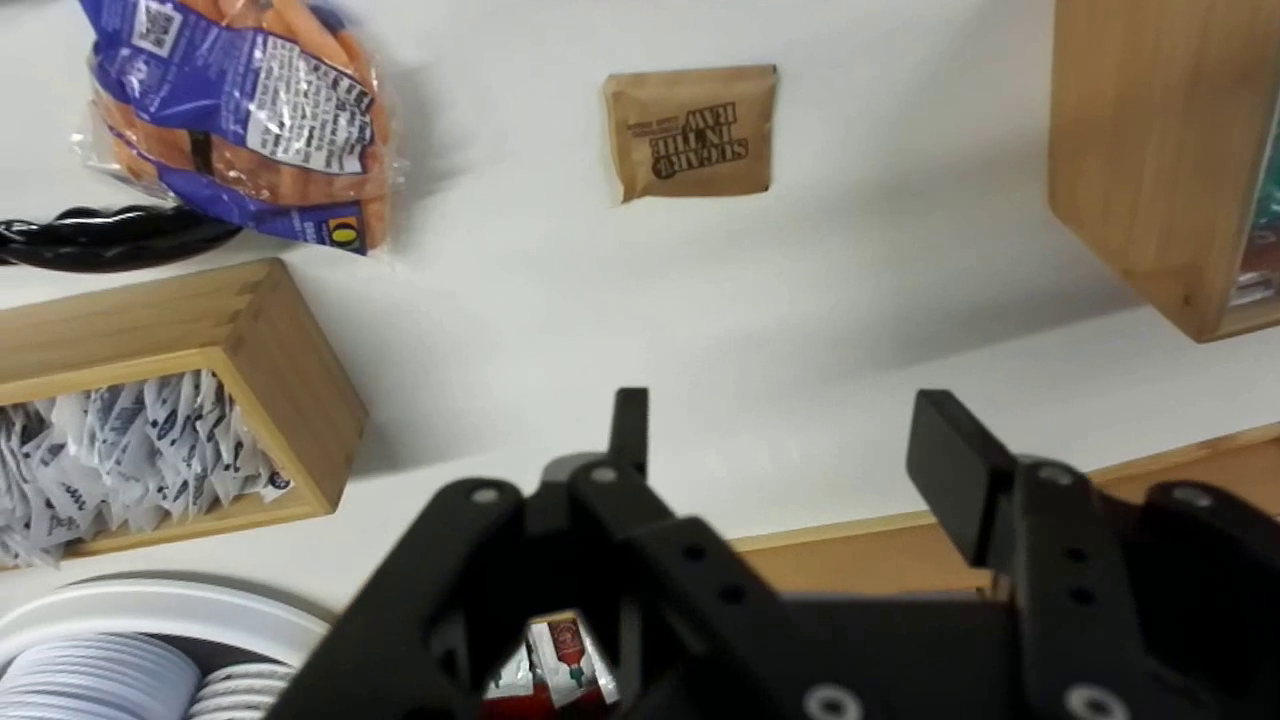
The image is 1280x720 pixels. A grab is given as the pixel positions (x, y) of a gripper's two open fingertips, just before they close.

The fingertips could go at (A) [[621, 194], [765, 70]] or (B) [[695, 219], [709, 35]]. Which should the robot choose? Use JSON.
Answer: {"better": "B", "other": "too_narrow"}

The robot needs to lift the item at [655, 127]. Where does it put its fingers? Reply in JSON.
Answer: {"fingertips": [[690, 35], [690, 221]]}

